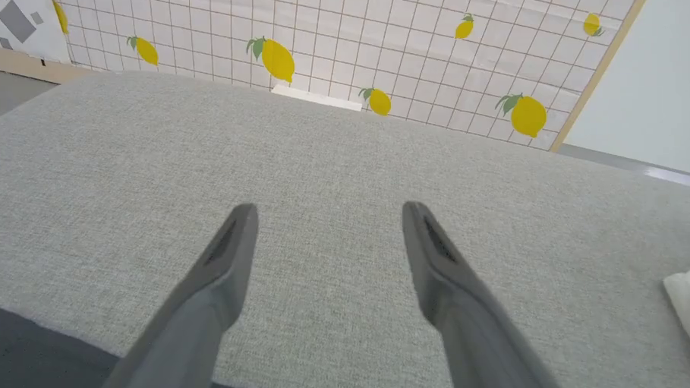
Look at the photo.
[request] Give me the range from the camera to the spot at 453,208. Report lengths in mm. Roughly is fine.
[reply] 271 millimeters
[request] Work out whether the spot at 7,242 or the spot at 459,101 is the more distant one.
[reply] the spot at 459,101
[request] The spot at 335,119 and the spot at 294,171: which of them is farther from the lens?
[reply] the spot at 335,119
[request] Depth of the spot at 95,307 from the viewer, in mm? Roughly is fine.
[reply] 165 millimeters
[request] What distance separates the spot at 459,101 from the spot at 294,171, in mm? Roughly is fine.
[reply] 699 millimeters
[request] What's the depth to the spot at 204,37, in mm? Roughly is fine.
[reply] 853 millimeters
